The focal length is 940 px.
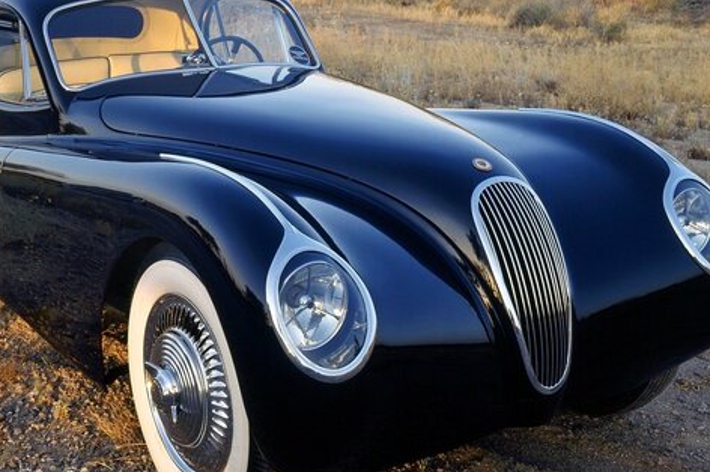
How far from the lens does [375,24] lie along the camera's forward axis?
22.9 meters

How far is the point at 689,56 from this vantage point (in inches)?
651

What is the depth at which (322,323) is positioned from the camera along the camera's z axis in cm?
247

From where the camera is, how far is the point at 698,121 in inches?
430

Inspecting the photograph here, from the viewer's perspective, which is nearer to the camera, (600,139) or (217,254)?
(217,254)

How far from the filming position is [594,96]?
11.7 meters

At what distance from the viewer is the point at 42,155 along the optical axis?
3.60m

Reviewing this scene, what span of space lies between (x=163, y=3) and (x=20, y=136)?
0.89m

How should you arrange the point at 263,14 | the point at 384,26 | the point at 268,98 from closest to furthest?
1. the point at 268,98
2. the point at 263,14
3. the point at 384,26

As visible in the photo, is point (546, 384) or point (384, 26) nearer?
point (546, 384)

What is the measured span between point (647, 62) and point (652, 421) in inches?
486

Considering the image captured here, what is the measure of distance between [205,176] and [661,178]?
170cm

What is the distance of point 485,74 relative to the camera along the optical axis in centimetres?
1318

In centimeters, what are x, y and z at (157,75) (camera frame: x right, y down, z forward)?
(-85, -69, 401)

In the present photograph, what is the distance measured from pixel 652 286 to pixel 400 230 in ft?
2.96

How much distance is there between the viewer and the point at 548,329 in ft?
9.34

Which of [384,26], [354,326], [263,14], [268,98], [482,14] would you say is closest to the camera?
[354,326]

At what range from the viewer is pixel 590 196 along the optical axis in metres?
3.31

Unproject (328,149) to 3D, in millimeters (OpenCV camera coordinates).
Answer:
(-89, -293, 3180)

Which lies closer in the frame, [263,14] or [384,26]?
[263,14]

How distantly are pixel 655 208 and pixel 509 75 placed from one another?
10044 millimetres

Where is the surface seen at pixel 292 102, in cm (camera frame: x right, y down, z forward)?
(-24, -52, 363)

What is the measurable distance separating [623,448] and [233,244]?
1848 millimetres
